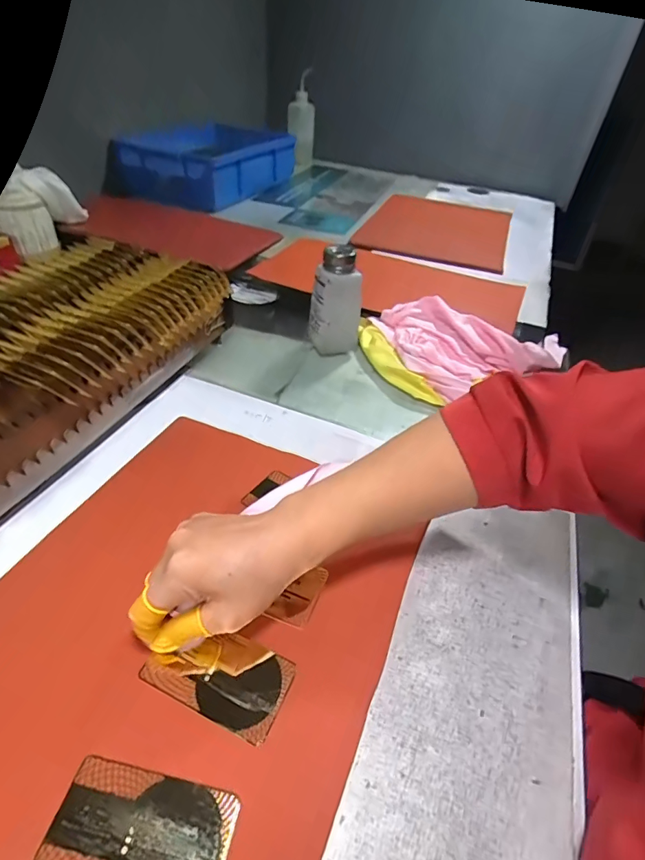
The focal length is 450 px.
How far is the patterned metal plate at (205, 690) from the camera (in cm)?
27.7
